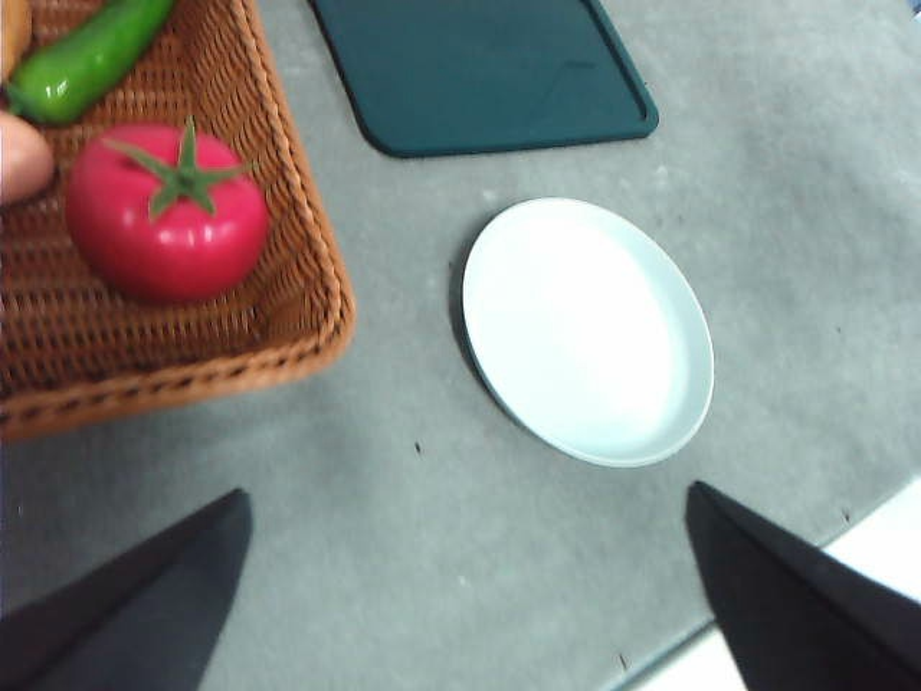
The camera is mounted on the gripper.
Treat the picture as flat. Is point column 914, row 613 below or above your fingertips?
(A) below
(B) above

(A) below

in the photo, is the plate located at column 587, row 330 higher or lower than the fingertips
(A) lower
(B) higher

(B) higher

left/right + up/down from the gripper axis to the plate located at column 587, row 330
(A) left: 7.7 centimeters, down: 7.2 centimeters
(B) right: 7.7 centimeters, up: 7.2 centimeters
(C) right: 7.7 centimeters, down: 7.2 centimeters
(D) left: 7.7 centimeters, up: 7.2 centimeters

(C) right: 7.7 centimeters, down: 7.2 centimeters

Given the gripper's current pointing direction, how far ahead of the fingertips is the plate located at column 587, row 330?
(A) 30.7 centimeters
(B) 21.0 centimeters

(A) 30.7 centimeters

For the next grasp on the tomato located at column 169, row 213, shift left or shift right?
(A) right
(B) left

(B) left

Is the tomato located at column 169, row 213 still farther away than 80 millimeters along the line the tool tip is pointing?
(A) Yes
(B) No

(A) Yes

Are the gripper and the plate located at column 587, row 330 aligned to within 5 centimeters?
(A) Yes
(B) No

(B) No

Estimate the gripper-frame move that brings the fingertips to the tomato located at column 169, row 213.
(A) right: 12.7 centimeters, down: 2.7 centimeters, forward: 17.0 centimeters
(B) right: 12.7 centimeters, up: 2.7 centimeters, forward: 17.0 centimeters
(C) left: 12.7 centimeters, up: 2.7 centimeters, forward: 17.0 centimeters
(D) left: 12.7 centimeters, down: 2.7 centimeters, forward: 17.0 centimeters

(C) left: 12.7 centimeters, up: 2.7 centimeters, forward: 17.0 centimeters

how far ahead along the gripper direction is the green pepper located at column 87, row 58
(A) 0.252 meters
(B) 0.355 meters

(A) 0.252 meters

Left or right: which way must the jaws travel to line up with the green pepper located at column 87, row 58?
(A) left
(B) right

(A) left

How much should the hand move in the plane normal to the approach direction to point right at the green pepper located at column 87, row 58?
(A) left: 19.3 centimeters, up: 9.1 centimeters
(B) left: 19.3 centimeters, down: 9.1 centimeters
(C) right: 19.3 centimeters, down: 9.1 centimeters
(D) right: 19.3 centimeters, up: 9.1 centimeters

(A) left: 19.3 centimeters, up: 9.1 centimeters

